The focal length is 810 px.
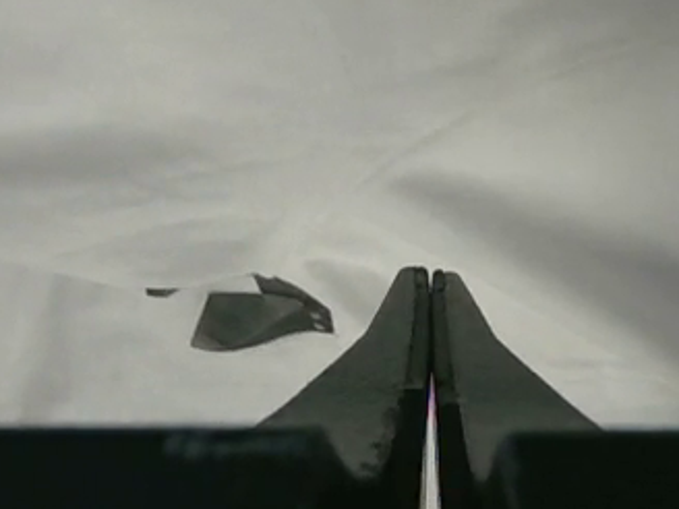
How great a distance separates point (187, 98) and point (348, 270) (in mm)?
67

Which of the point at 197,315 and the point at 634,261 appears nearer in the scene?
the point at 634,261

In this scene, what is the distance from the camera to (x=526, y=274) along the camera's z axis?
21.9cm

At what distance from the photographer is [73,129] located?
233mm

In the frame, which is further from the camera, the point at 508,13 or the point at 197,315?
the point at 197,315

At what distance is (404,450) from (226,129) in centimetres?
15.2

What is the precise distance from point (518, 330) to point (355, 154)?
0.073 meters

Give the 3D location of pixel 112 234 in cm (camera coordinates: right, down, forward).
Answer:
(-6.8, -0.6, 25.7)

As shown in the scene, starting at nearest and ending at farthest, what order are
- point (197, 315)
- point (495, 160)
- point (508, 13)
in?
1. point (508, 13)
2. point (495, 160)
3. point (197, 315)

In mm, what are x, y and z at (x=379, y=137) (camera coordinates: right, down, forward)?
(10, -30, 206)

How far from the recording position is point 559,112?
0.188m

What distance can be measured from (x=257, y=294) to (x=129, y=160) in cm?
6.1

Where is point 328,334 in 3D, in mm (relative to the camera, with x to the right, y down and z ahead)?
(-3, 26, 270)

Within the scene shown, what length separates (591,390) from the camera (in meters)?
0.250

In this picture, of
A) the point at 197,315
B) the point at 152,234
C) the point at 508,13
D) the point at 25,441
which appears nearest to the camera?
the point at 25,441

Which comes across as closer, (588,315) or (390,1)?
(390,1)

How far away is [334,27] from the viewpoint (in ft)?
0.626

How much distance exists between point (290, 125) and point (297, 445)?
178 mm

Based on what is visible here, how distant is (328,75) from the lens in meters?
0.199

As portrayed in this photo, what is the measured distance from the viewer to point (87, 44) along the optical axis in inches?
8.43

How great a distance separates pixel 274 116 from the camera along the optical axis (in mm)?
212

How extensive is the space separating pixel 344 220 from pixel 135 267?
0.247 ft

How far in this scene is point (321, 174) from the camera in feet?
0.719
